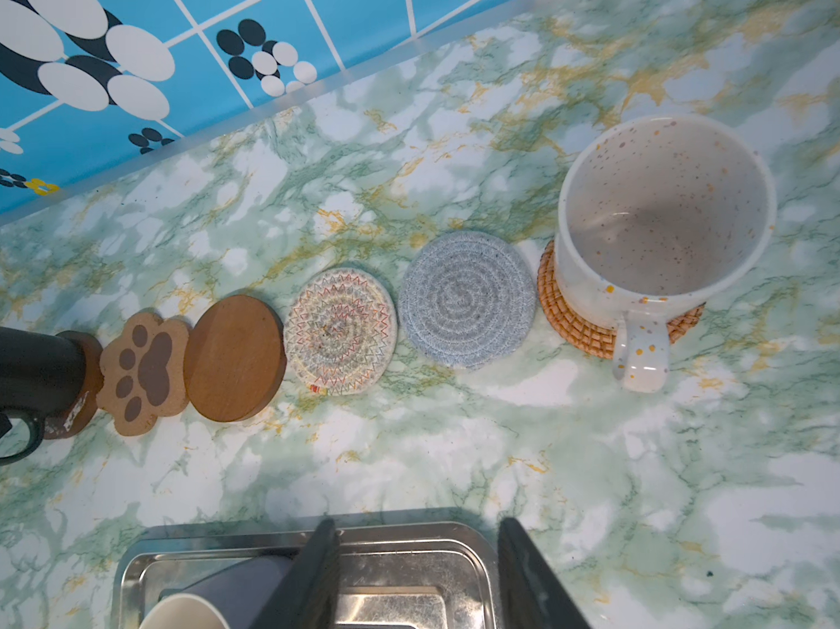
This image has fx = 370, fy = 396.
(1) Pick the rattan coaster located at (593, 338) as your reference: is the paw-print coaster located at (143, 393) to the left or to the right in the frame? Format: JSON
Solution: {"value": "left"}
(2) What should the robot do to move the paw-print coaster located at (143, 393) to where the grey-blue crocheted round located at (466, 305) is? Give the distances along the camera's left/right, up/down and forward/back. [centimetres] Use signs: + is right and up and forward. Format: JSON
Solution: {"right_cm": 31.0, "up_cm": 7.8, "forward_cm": -7.9}
